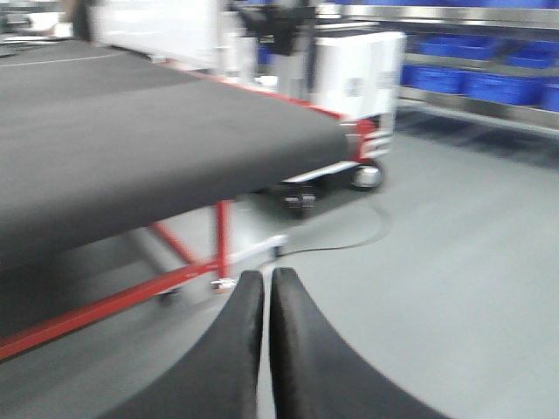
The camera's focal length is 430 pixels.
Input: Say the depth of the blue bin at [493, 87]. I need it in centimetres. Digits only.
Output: 277.1
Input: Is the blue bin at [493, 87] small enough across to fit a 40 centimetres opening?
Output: yes
